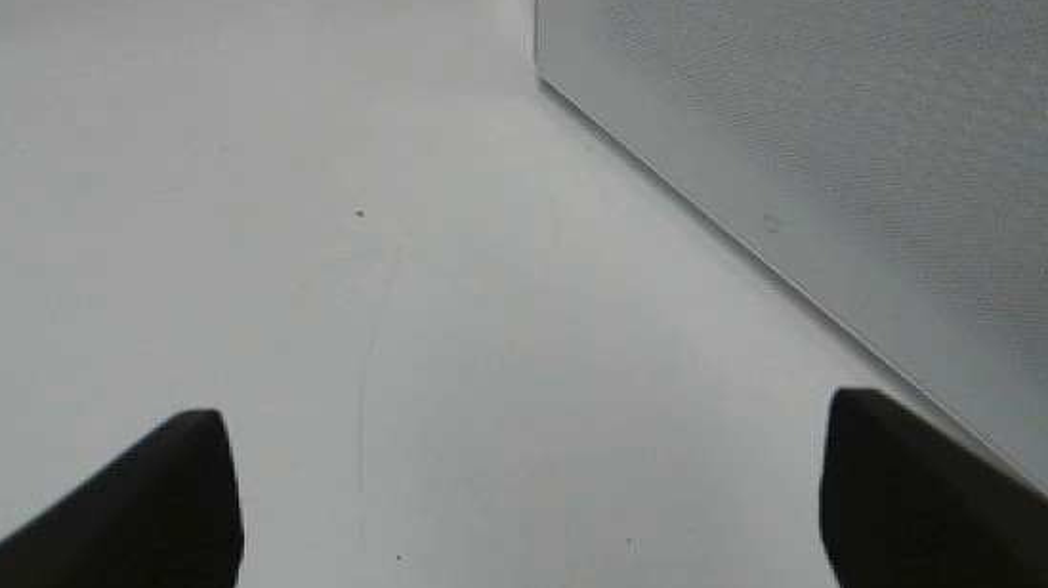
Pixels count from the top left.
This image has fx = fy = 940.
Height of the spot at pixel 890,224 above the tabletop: 9.5cm.
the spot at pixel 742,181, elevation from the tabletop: 5.6cm.
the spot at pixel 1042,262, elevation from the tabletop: 12.6cm.
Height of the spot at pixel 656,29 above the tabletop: 10.2cm.
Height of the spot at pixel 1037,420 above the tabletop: 6.4cm.
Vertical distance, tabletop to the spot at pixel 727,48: 11.9cm.
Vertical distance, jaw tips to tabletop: 24.8cm.
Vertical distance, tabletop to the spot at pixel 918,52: 16.7cm.
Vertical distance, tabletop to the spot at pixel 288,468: 0.0cm.
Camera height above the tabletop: 36.1cm.
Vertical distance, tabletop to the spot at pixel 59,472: 0.0cm.
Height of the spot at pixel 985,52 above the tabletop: 18.0cm.
